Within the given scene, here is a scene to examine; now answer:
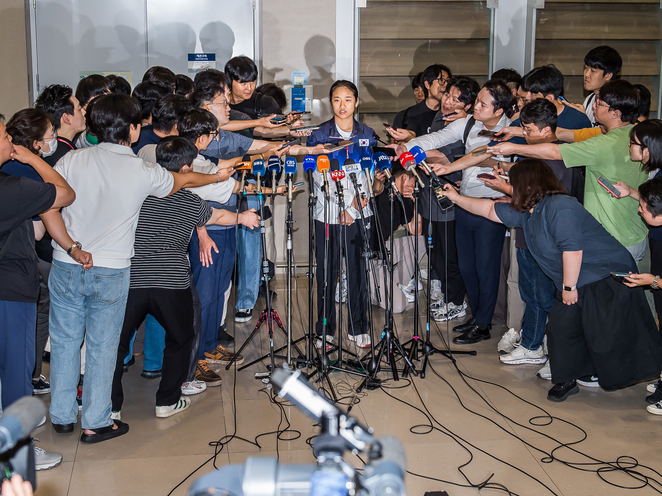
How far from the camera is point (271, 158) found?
3.63 m

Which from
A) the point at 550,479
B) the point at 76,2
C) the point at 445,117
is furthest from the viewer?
the point at 76,2

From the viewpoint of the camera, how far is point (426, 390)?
12.4 ft

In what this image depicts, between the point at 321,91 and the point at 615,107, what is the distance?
3.02 metres

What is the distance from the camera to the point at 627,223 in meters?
3.73

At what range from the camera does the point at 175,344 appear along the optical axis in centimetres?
336

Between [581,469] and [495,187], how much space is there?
1.61 meters

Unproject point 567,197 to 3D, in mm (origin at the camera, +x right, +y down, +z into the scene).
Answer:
(1190, -254, 3534)

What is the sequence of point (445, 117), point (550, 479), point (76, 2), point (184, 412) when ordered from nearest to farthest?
point (550, 479) → point (184, 412) → point (445, 117) → point (76, 2)

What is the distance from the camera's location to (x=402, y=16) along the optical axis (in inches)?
247

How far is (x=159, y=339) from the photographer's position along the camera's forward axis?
12.9 ft

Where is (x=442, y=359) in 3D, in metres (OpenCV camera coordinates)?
(0.67, 0.67, 4.24)

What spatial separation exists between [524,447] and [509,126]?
2125mm

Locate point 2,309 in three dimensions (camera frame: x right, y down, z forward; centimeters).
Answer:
(-132, 25, 286)

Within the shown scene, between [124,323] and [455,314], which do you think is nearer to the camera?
[124,323]

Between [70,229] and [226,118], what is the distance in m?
1.60

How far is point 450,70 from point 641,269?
2.83 meters

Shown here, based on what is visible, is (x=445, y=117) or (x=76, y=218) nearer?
(x=76, y=218)

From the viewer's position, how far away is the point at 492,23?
6327 mm

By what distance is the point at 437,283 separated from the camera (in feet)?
18.2

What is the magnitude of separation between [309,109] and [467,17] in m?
1.65

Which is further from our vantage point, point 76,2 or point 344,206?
point 76,2

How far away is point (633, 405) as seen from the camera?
11.8ft
